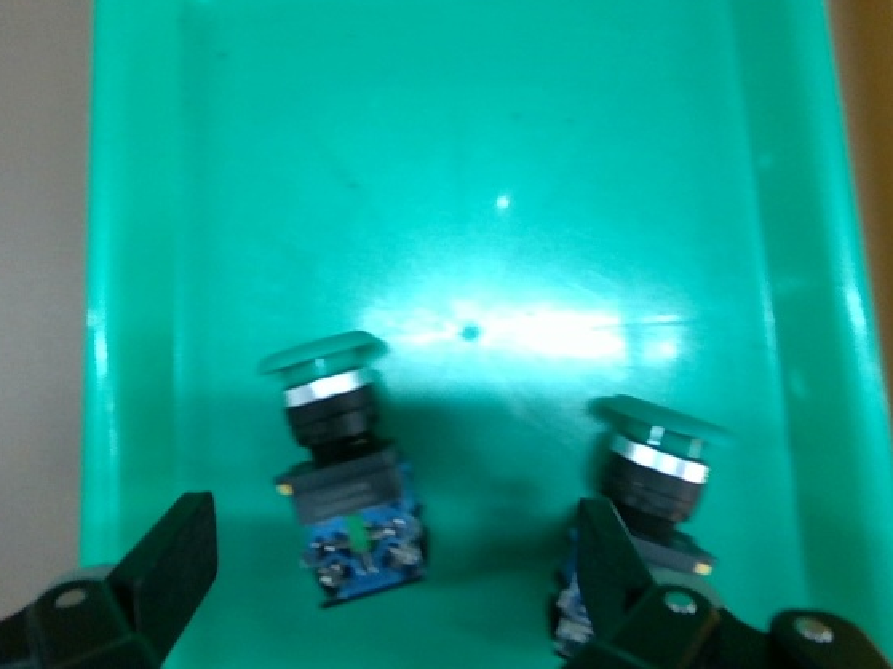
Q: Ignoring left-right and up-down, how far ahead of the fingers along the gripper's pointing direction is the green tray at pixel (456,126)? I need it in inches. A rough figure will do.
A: About 3 in.
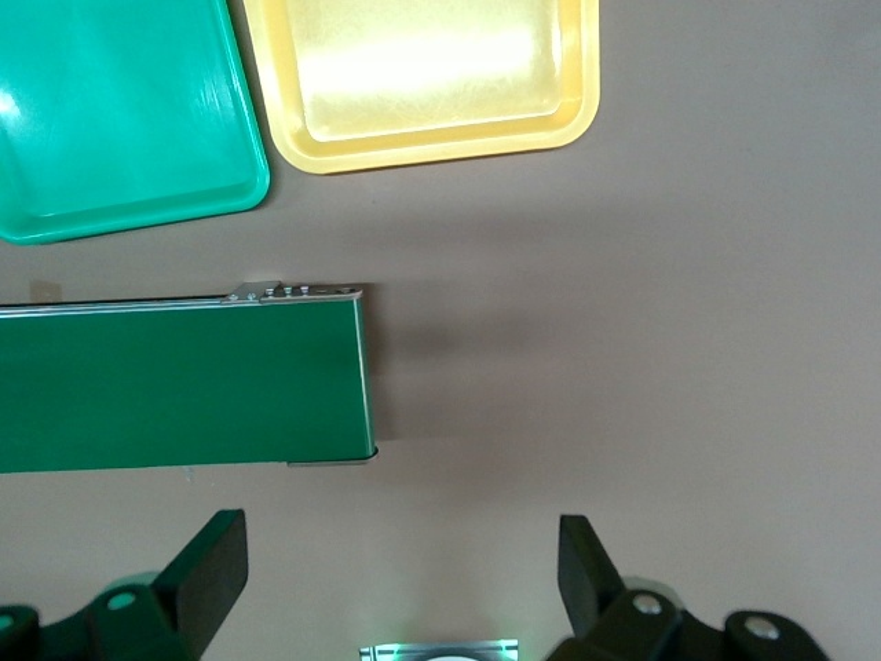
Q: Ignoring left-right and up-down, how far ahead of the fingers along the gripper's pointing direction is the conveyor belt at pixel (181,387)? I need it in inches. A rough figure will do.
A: About 12 in.
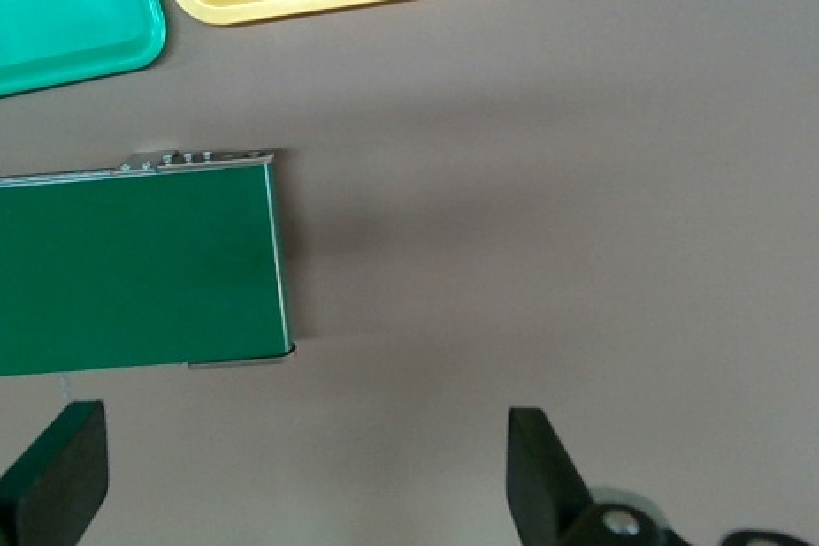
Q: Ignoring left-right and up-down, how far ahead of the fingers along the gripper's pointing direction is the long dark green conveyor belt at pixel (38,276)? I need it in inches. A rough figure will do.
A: About 13 in.
